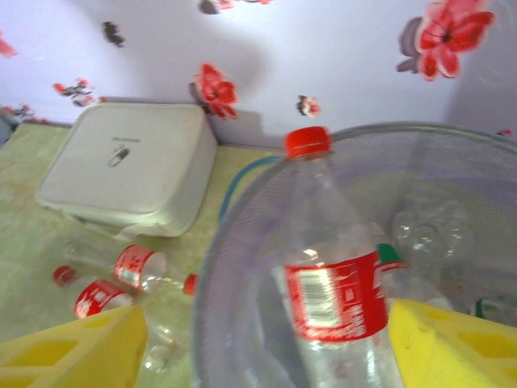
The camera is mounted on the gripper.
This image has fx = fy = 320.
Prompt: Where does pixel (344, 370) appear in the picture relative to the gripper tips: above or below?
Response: Below

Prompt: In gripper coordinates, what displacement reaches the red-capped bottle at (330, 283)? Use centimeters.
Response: 3.8 centimeters right; 5.0 centimeters down; 7.3 centimeters forward

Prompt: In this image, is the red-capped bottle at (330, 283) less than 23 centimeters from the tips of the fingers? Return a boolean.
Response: True

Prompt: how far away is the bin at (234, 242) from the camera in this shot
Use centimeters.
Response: 21.1 centimeters

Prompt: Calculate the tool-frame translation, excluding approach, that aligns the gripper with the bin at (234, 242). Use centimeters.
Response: 1.9 centimeters left; 4.6 centimeters down

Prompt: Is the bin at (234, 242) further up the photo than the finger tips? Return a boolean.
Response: True

